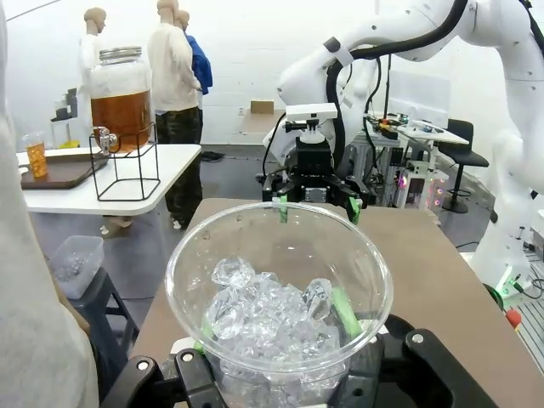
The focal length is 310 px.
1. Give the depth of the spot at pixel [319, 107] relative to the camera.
roughly 43.1 centimeters
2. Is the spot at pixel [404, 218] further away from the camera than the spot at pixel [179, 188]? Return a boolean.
false
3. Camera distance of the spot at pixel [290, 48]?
roughly 350.7 centimeters
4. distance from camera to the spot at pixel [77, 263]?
roughly 112.1 centimeters
